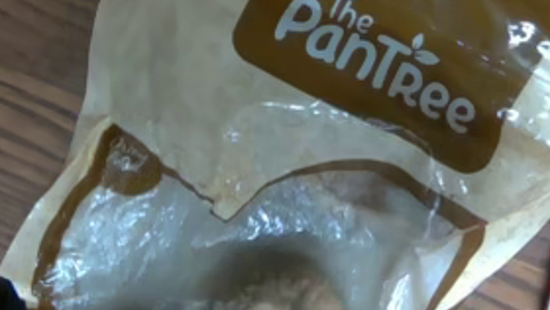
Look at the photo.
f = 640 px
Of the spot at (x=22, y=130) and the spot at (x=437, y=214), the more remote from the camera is the spot at (x=22, y=130).
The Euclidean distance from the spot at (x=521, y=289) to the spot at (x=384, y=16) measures 10 cm.
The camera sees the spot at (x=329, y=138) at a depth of 16 cm.
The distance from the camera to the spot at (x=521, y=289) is 20 cm.
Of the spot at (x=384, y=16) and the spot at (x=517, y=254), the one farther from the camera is the spot at (x=517, y=254).
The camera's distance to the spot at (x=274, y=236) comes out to 18 cm.
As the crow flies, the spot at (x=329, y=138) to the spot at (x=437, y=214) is 3 cm.
